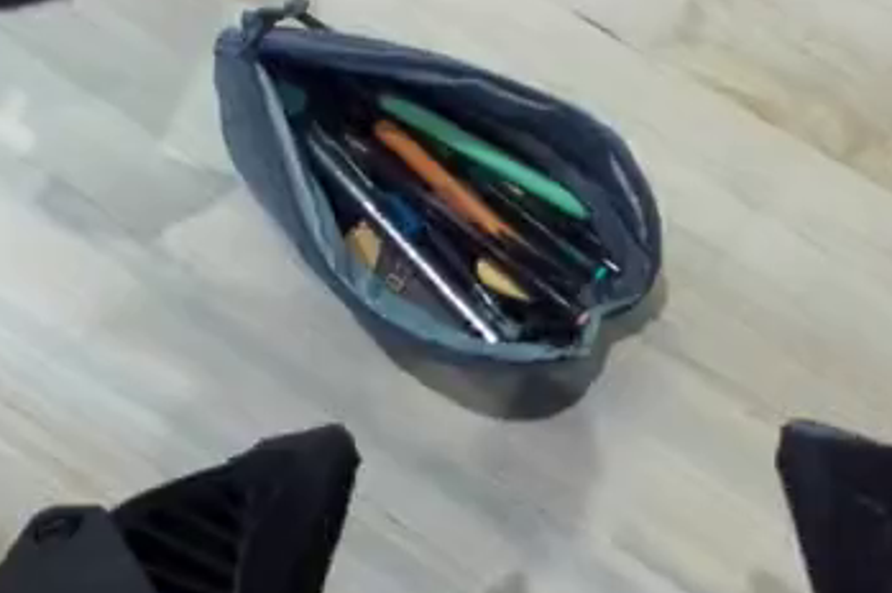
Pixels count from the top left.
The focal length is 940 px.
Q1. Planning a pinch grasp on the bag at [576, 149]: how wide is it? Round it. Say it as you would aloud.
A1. Eleven centimetres.

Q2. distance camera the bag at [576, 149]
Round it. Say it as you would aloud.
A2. Forty centimetres.

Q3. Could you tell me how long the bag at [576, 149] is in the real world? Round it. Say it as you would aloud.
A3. Twenty-two centimetres.

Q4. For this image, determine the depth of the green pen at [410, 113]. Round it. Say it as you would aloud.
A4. Forty-three centimetres.

